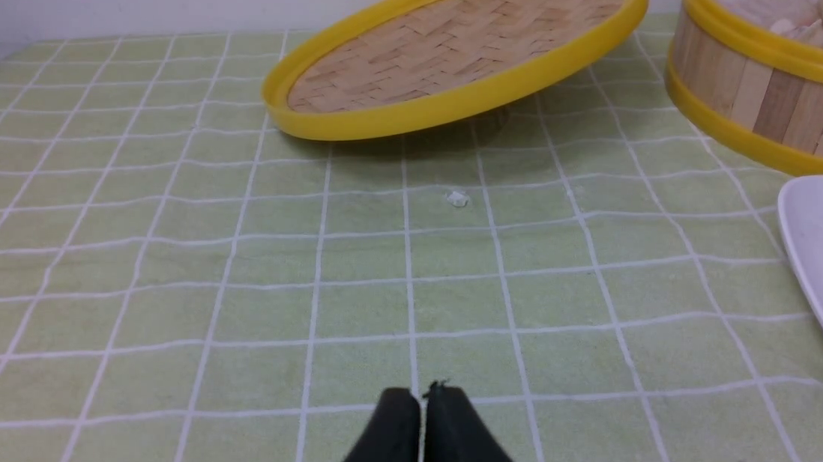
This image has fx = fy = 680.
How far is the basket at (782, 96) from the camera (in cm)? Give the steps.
Actual size ≈ 7.0 cm
Edges: (748, 156), (802, 43)
Apparent size = sqrt((802 - 748)^2 + (156 - 43)^2) = 125 px
Distance from the camera = focal length * actual size / apparent size = 680 * 7.0 / 125 = 38.1 cm
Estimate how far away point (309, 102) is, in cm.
45.8
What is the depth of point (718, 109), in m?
0.419
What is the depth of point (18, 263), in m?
0.366
